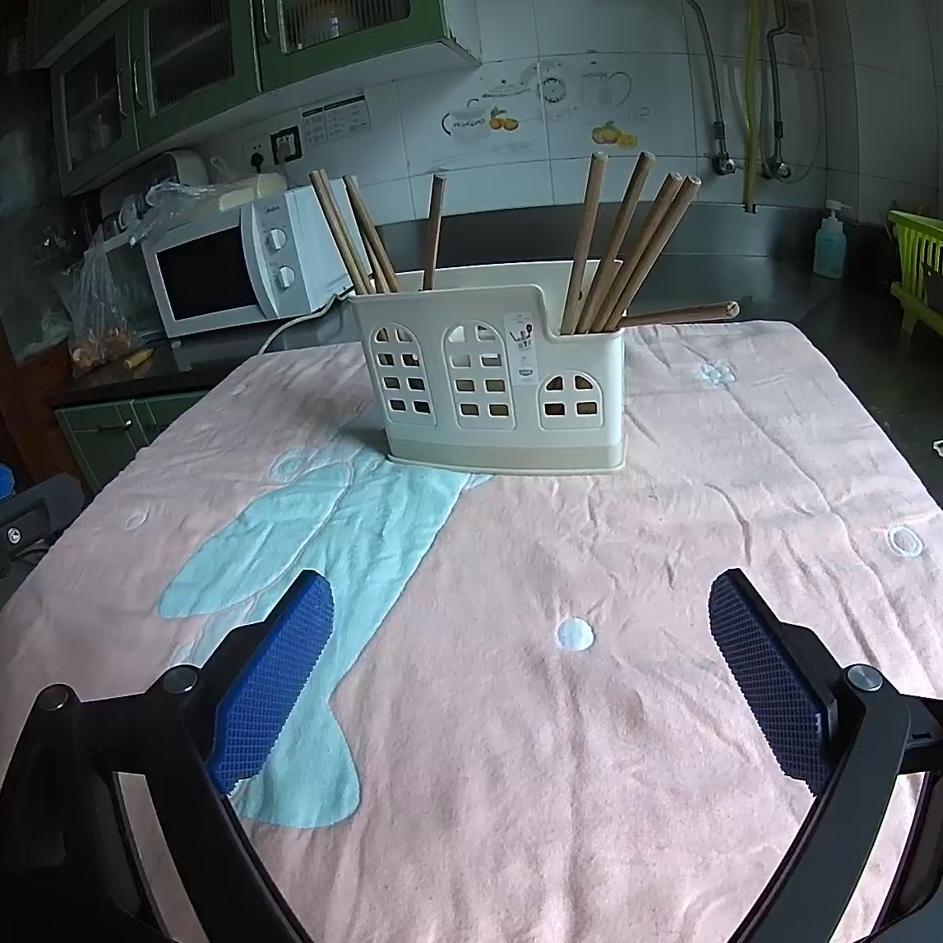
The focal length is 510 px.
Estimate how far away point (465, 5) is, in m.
0.72
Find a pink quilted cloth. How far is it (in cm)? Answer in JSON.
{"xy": [548, 797], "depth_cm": 17.7}
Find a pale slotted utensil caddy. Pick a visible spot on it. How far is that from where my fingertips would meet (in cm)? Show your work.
Where the fingertips would meet: pixel (521, 577), depth ~ 12.9 cm
Pale slotted utensil caddy: pixel (479, 385), depth ~ 34.8 cm
Forward = object depth - fingertip depth = 34.8 - 12.9 = 21.9 cm
Right of the fingertips ~ -2.7 cm
Down from the fingertips ~ -7.3 cm
Distance = sqrt(forward**2 + right**2 + down**2) = sqrt(21.9**2 + (-2.7)**2 + (-7.3)**2) = 23.2 cm
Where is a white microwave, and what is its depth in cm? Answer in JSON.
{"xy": [261, 262], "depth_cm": 80.9}
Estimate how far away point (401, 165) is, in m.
1.03
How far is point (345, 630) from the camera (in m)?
0.27
